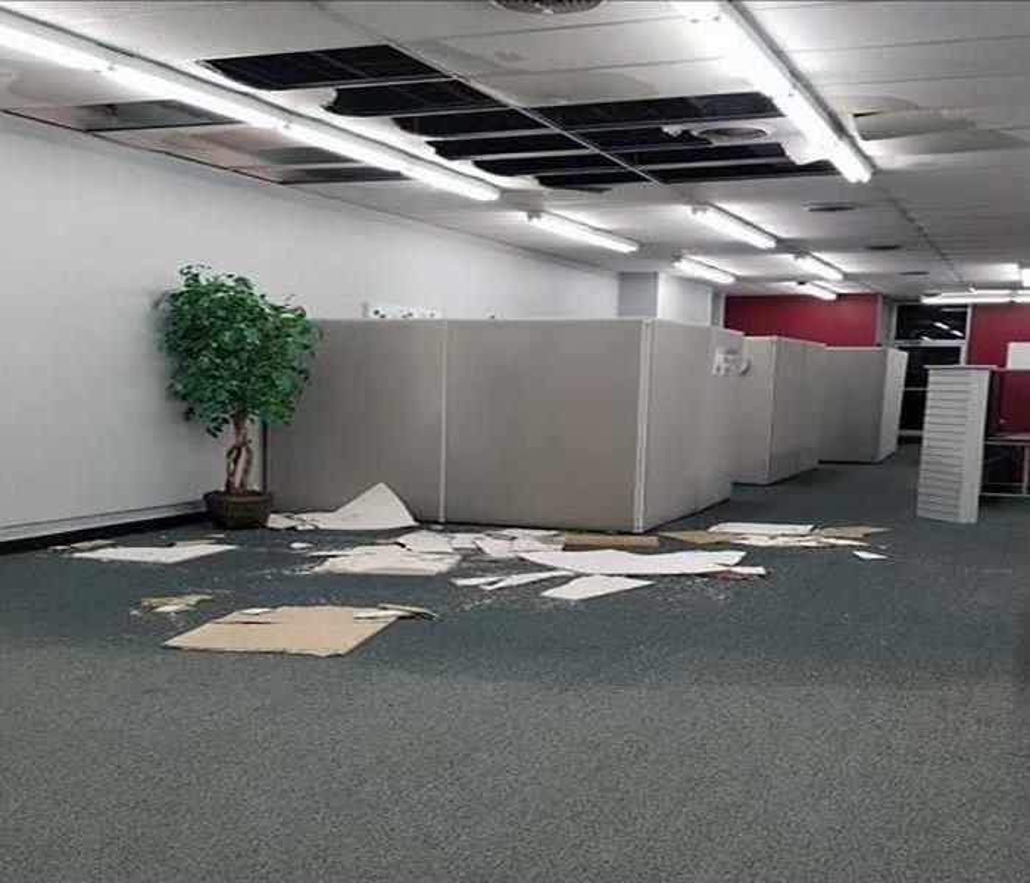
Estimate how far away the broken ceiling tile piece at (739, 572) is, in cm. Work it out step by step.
Edges: (712, 574), (767, 574)
Physical span: about 30.1 cm
Span in pixels = 767 - 712 = 55 px
Focal length: about 1040 px
Depth = focal length * physical span / span in pixels = 1040 * 30.1 / 55 = 569.2 cm
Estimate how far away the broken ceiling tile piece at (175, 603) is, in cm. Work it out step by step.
Edges: (139, 604), (211, 598)
Physical span: about 33.4 cm
Span in pixels = sqrt((211 - 139)^2 + (604 - 598)^2) = 72 px
Depth = focal length * physical span / span in pixels = 1040 * 33.4 / 72 = 482.4 cm
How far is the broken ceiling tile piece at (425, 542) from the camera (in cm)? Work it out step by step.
Edges: (396, 539), (452, 543)
Physical span: about 35.0 cm
Span in pixels = sqrt((452 - 396)^2 + (543 - 539)^2) = 56 px
Depth = focal length * physical span / span in pixels = 1040 * 35.0 / 56 = 650.0 cm
